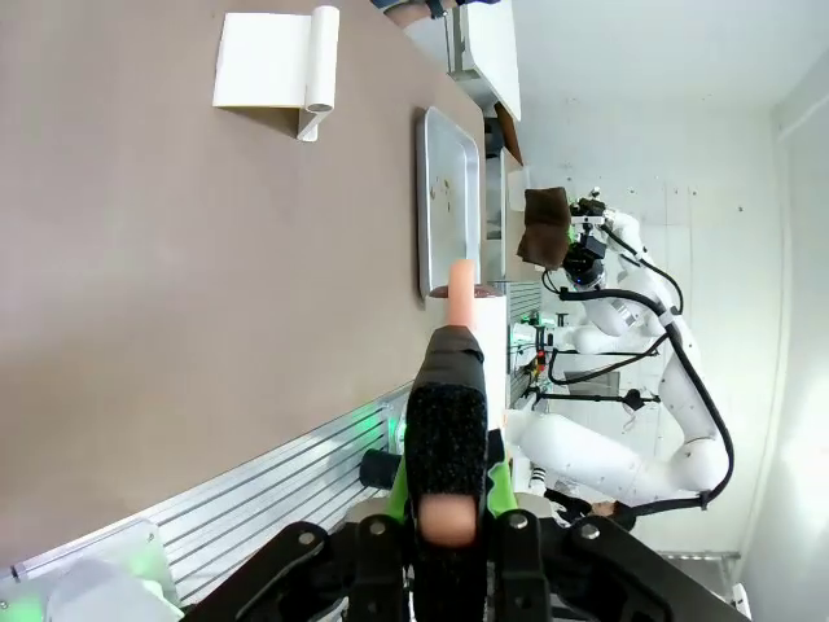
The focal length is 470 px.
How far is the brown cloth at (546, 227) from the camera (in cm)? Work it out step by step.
Actual span ≈ 8.2 cm
Endpoints: (524, 224), (568, 230)
Span in pixels = √((568 − 524)² + (230 − 224)²) = 44 px
Depth = focal length × actual span ÷ span in pixels = 470 × 8.2 ÷ 44 = 87.6 cm
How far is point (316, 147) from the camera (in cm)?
51.5
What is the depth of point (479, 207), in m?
1.027
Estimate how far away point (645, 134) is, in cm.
329.3
